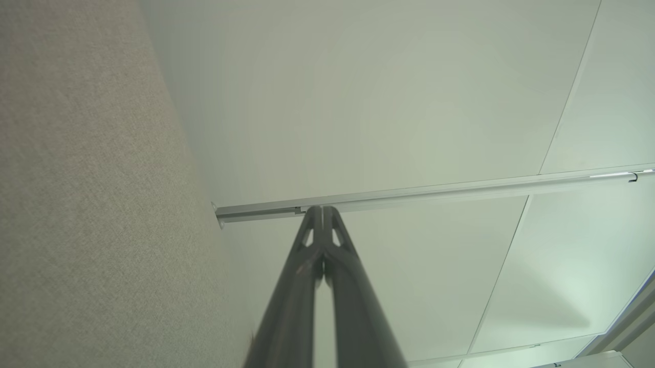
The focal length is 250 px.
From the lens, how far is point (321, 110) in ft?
2.038

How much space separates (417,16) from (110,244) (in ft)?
2.177

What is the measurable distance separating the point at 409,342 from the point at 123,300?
132.8cm

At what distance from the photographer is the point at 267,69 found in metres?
0.559

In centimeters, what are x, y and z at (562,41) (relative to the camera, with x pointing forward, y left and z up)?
(58.5, -58.4, 38.4)

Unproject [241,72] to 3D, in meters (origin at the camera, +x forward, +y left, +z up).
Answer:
(0.556, 0.193, 0.275)

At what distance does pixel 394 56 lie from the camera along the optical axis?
575 mm

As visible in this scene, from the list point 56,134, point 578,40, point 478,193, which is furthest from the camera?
point 478,193

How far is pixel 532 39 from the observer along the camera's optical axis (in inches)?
22.73

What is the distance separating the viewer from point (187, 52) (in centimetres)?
52.1

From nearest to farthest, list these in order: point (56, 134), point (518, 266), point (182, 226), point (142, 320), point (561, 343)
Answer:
point (56, 134)
point (142, 320)
point (182, 226)
point (518, 266)
point (561, 343)

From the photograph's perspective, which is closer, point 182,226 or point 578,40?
point 182,226

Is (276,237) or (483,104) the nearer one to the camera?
(483,104)

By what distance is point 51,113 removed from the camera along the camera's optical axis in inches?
6.06

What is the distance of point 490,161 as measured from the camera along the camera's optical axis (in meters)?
0.750

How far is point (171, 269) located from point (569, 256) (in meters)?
1.422

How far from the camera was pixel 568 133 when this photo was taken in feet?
2.367

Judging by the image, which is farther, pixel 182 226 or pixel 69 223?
pixel 182 226

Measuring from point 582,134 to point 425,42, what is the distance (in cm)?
60.2

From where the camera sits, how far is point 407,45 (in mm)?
564

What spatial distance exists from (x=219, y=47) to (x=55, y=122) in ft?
1.509

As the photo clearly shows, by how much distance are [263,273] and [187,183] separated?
623 millimetres

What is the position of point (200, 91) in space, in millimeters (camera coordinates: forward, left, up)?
(563, 290, 238)
